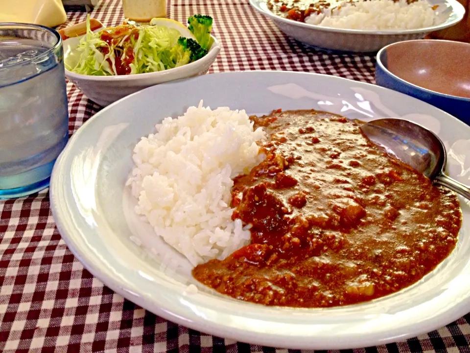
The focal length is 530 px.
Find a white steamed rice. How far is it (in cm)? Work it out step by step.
Position in the image: (196, 179)
Endpoints: (184, 254), (206, 107)
Apparent size = √((206 − 184)² + (254 − 107)²) = 149 px
Real size ≈ 10.6 cm
Distance from the camera = focal length × real size ÷ apparent size = 530 × 10.6 ÷ 149 = 37.7 cm
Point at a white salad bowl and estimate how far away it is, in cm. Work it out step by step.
Position in the image: (132, 82)
Endpoints: (69, 79), (208, 68)
Apparent size = √((208 − 69)² + (79 − 68)²) = 139 px
Real size ≈ 11.5 cm
Distance from the camera = focal length × real size ÷ apparent size = 530 × 11.5 ÷ 139 = 43.8 cm
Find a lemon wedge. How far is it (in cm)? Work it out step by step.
Position in the image: (173, 26)
Endpoints: (152, 18), (195, 37)
Apparent size = √((195 − 152)² + (37 − 18)²) = 47 px
Real size ≈ 4.5 cm
Distance from the camera = focal length × real size ÷ apparent size = 530 × 4.5 ÷ 47 = 50.7 cm
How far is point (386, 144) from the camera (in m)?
0.414
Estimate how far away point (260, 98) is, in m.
0.466
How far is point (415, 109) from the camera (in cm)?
42.6
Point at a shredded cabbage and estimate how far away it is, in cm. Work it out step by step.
Position in the image: (127, 50)
Endpoints: (80, 55), (176, 44)
Apparent size = √((176 − 80)² + (55 − 44)²) = 97 px
Real size ≈ 8.5 cm
Distance from the camera = focal length × real size ÷ apparent size = 530 × 8.5 ÷ 97 = 46.4 cm
